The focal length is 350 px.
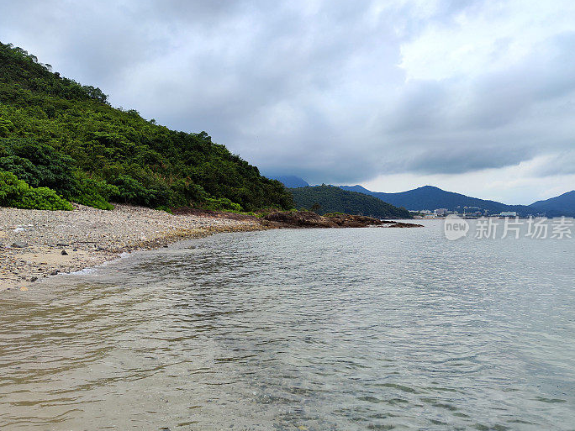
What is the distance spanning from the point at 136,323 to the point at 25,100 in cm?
7281

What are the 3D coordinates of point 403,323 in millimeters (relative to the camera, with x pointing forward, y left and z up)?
(8086, -2730, -2548)

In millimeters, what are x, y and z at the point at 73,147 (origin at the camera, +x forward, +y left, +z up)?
(45862, 27420, 8668)

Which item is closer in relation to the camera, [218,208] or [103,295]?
[103,295]

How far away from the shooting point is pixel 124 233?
24.4 metres

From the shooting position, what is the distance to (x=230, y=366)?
18.0ft

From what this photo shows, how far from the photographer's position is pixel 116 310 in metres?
8.26

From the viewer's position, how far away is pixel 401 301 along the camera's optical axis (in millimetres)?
10370

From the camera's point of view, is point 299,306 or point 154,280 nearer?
point 299,306

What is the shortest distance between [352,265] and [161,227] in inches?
775

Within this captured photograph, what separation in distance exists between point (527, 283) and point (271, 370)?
1284 centimetres

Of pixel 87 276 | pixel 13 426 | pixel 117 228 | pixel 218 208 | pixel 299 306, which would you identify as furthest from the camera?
pixel 218 208

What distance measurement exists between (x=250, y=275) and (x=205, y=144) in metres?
64.0

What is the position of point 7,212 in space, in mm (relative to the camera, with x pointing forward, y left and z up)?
(23161, 18195, 185)

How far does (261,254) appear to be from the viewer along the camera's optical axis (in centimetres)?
2092

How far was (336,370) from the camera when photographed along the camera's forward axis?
17.9 ft

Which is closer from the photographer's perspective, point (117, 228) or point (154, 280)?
point (154, 280)

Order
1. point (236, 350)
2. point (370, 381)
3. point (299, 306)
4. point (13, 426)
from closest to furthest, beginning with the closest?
1. point (13, 426)
2. point (370, 381)
3. point (236, 350)
4. point (299, 306)

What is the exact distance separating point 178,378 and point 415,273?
1311 centimetres

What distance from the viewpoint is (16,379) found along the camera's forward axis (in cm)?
468

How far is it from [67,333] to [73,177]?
3299 cm

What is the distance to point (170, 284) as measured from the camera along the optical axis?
11641 millimetres

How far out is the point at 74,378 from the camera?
15.7 feet
